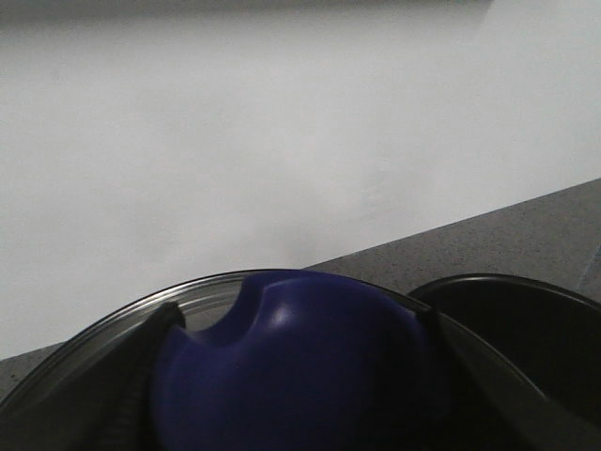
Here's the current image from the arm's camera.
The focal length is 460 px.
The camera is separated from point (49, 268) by 0.349 metres.
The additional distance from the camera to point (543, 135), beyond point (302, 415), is 0.440 metres.
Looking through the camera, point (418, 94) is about 0.421 metres away.
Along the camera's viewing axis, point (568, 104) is 0.536 metres out.
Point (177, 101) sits 0.322 metres from the camera.
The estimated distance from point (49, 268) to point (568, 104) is 0.554 metres.
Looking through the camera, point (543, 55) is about 0.469 metres away.
